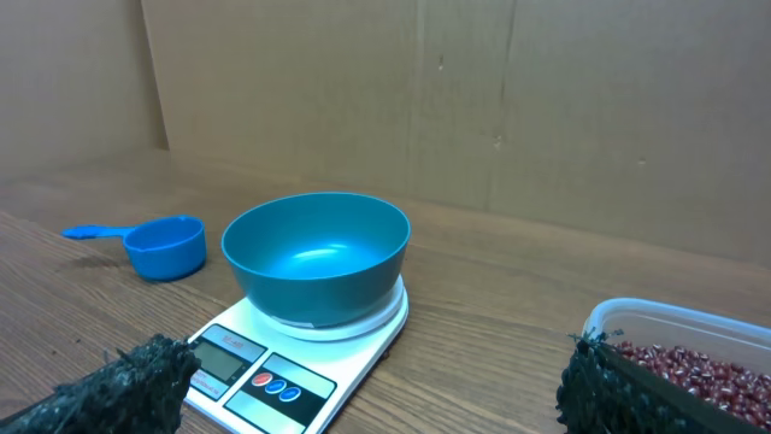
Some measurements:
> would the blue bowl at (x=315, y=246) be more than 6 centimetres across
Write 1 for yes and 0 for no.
1
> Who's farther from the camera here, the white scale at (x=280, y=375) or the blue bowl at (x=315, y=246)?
The blue bowl.
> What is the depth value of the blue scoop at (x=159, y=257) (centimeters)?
~43.6 centimetres.
